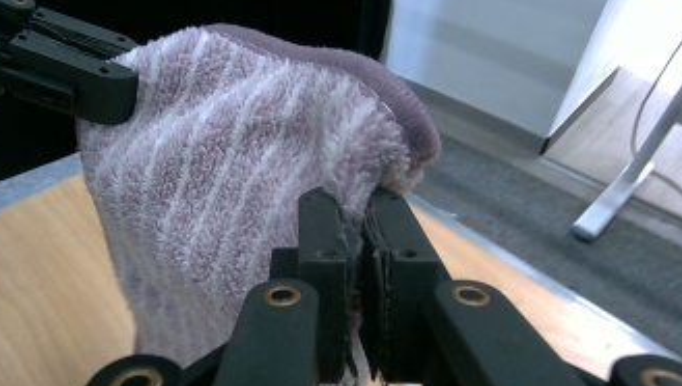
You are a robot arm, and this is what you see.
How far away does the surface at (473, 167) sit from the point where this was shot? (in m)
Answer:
1.62m
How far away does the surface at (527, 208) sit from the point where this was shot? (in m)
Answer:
1.48m
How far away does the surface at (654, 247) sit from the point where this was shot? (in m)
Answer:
1.40m
